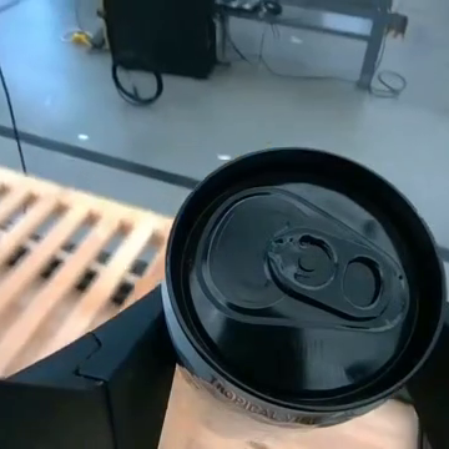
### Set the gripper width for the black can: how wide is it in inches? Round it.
2 in

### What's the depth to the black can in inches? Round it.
3 in

